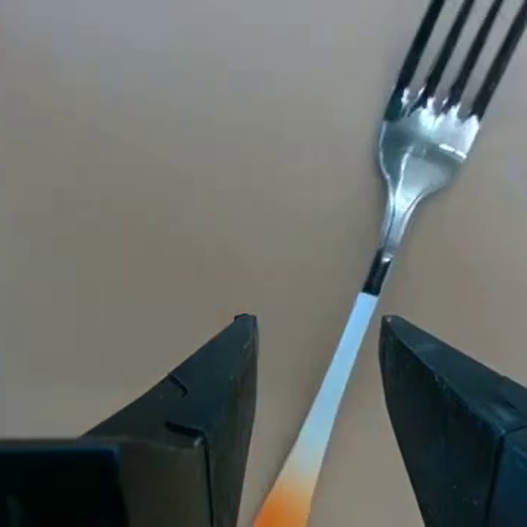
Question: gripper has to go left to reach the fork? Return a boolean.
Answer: False

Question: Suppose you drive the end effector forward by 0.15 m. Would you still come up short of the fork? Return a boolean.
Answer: False

